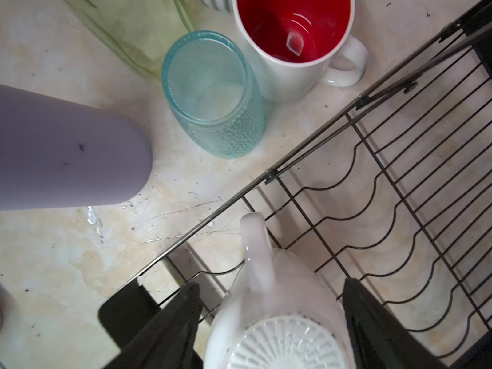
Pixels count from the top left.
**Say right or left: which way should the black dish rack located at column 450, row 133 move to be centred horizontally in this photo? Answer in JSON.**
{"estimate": "left"}

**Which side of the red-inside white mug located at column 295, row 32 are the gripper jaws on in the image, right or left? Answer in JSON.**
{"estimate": "left"}

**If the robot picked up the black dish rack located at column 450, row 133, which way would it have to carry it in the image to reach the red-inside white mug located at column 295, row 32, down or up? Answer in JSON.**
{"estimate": "up"}

